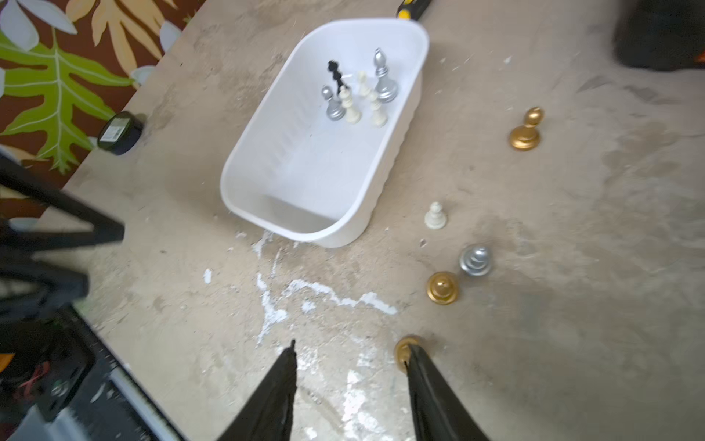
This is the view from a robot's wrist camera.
Looking at this photo, what's the depth of the bench @ (x=572, y=305)? Give it in m. Tell me briefly.
Roughly 0.19 meters from the viewpoint.
Is the silver pawn @ (x=474, y=261) nearer than 0.1 meters to the camera or not?
No.
Need depth of the cream pawn @ (x=434, y=215) from the camera. Give it in m. Answer in a sentence.
It's roughly 0.23 meters from the lens.
Is the camera closer to the spot at pixel (x=112, y=96) than to the spot at pixel (x=263, y=347)?
No.
What's the camera's distance to the spot at pixel (x=266, y=189)? Give it in m. Tell me briefly.
Roughly 0.31 meters from the viewpoint.
How far from the camera would you say the spot at pixel (x=202, y=47) is? Give it in m. Answer in a sentence.
It's about 0.52 meters away.
Estimate how far the cream pawn @ (x=434, y=215) lies from the silver pawn @ (x=474, y=261) in the physical scene. Give it in m. Answer in a sentence.
It's about 0.05 meters.
